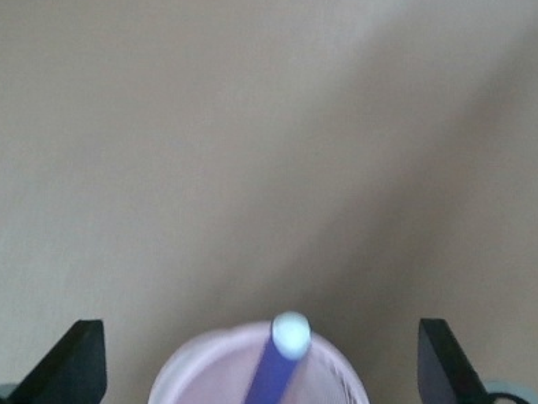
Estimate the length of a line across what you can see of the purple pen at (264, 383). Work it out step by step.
True span ≈ 1.4 cm
Edge pixels: (252, 379), (285, 392)
Apparent span = sqrt((285 - 252)^2 + (392 - 379)^2) = 35 px
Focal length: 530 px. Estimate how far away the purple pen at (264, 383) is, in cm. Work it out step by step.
Distance from the camera = focal length * true span / apparent span = 530 * 1.4 / 35 = 21.2 cm
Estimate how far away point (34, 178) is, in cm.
30.1
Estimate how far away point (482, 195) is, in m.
0.386
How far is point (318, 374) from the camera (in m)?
0.245
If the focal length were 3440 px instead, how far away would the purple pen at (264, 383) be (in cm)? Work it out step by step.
Distance from the camera = focal length * true span / apparent span = 3440 * 1.4 / 35 = 137.6 cm
